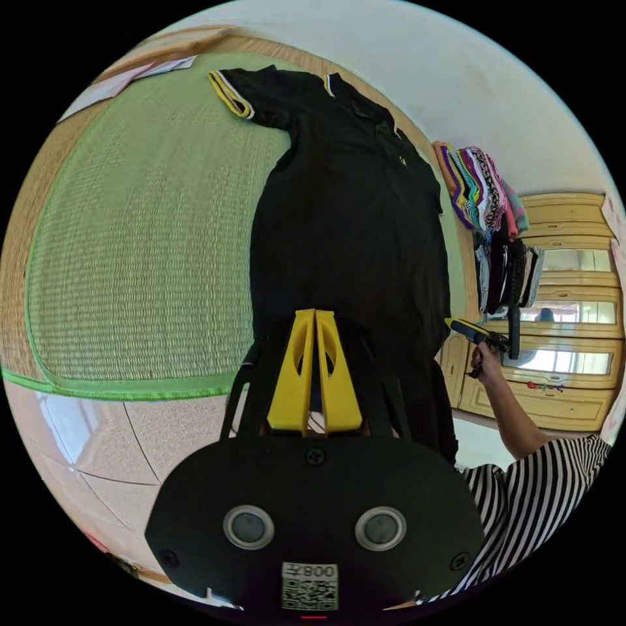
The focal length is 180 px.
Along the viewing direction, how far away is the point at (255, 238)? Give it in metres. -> 0.173 metres
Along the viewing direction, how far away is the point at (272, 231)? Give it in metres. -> 0.181 metres
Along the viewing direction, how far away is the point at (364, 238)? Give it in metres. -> 0.252 metres
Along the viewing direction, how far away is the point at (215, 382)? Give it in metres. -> 0.151 metres
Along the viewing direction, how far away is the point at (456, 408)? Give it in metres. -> 1.215 metres
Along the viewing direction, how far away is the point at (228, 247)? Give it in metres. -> 0.160 metres
